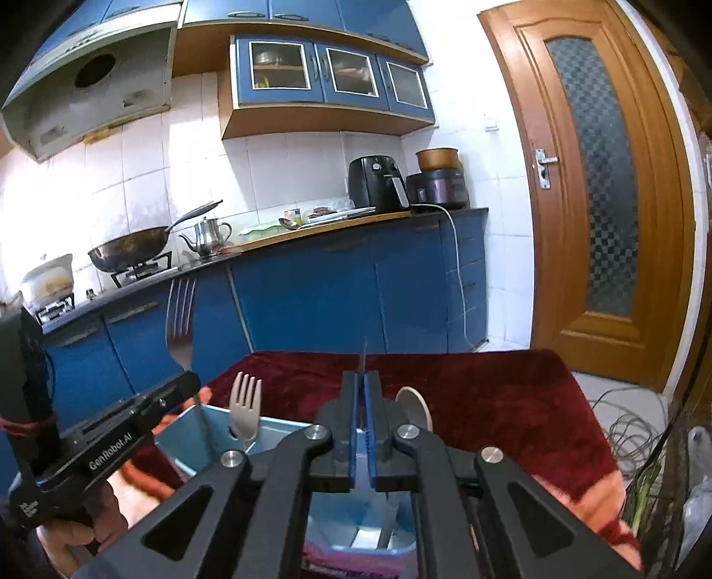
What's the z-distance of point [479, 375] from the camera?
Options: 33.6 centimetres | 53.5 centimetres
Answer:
33.6 centimetres
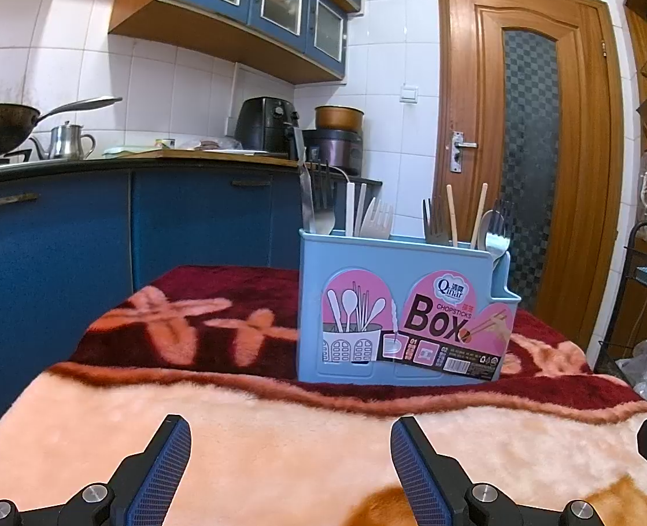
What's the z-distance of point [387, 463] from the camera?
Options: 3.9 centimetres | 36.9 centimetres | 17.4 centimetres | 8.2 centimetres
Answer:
17.4 centimetres
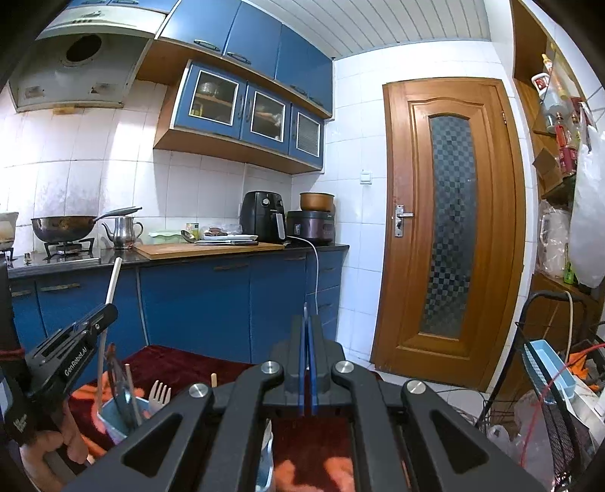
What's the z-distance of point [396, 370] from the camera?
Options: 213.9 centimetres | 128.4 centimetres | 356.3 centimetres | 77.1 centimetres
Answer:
128.4 centimetres
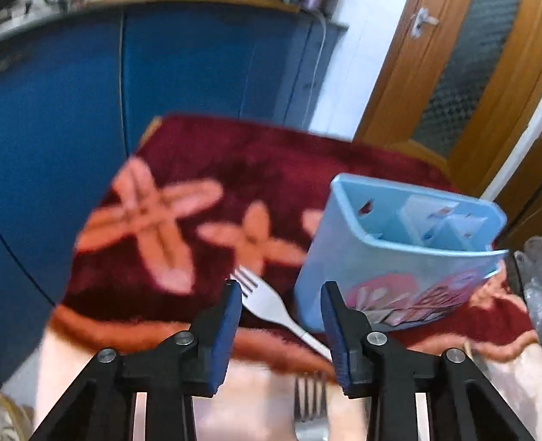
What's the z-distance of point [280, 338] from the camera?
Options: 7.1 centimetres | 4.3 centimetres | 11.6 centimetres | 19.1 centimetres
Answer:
19.1 centimetres
